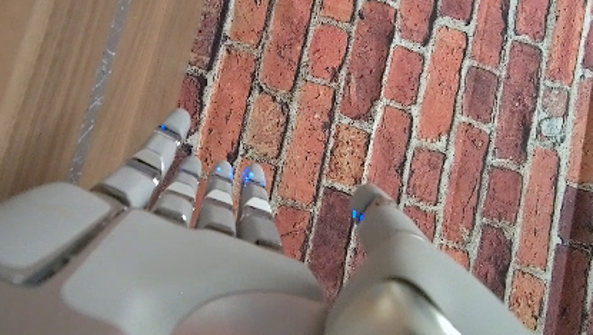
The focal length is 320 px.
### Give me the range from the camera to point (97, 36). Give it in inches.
7.5 in

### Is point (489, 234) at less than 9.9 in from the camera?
no

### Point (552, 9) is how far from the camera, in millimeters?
614 mm

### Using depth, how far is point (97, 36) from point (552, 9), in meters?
0.738 m

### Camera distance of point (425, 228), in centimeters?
55.5 cm

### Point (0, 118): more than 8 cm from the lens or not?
yes

